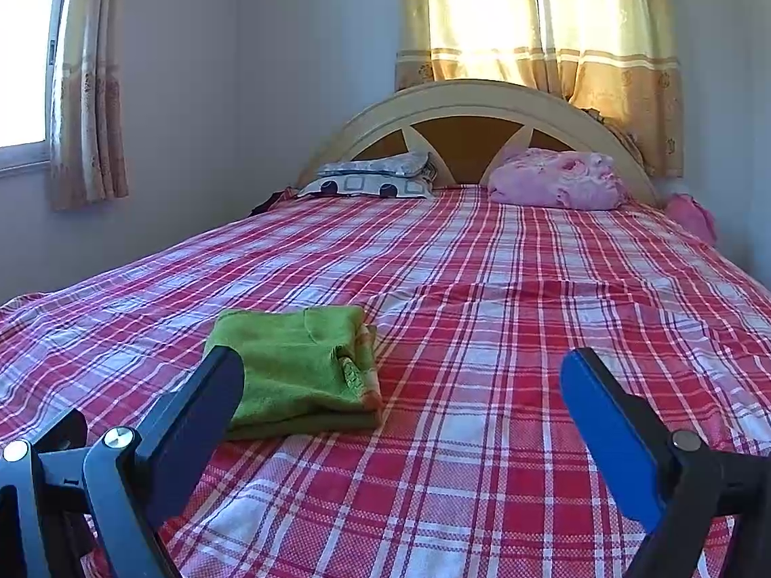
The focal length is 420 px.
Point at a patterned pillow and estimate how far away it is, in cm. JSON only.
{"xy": [337, 184], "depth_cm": 189.4}
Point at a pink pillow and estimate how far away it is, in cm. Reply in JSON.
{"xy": [578, 181], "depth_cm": 153.5}
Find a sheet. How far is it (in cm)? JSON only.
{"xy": [469, 521], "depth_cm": 26.9}
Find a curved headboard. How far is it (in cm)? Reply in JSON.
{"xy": [462, 120], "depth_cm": 201.9}
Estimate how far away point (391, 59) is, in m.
2.12
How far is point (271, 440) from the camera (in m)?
0.36
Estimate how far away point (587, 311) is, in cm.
63.2
